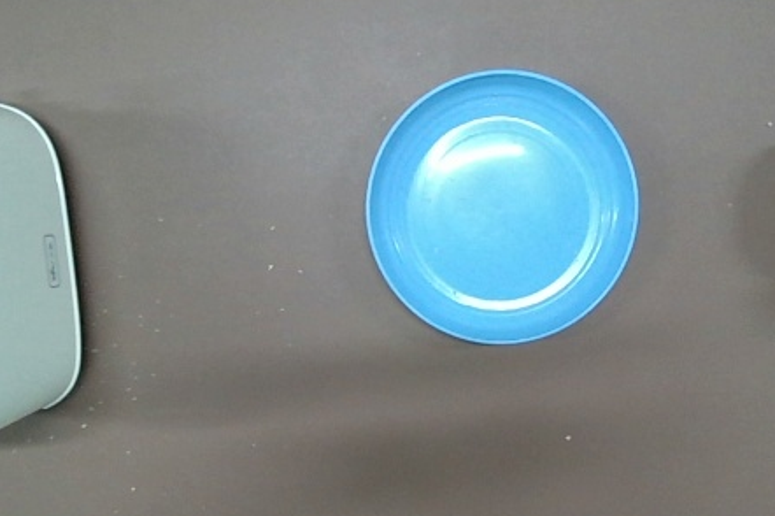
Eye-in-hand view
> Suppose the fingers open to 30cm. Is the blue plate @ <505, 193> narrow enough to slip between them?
Yes.
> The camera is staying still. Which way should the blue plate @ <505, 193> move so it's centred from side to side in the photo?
Left.
